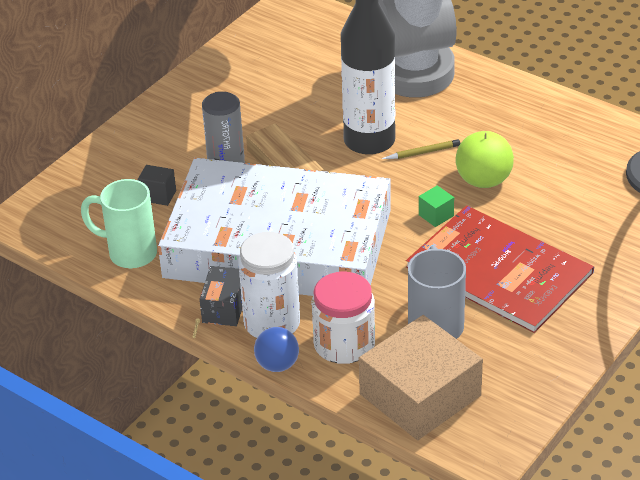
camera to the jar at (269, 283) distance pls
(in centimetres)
Approx. 209 centimetres.

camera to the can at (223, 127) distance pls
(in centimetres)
Approx. 233 centimetres.

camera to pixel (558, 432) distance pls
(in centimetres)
Approx. 204 centimetres.

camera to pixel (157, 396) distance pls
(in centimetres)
Approx. 306 centimetres.

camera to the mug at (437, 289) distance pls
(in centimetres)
Approx. 209 centimetres.

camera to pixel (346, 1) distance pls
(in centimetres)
Approx. 399 centimetres.

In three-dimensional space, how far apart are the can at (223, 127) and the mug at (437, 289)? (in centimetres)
Approx. 43 centimetres.

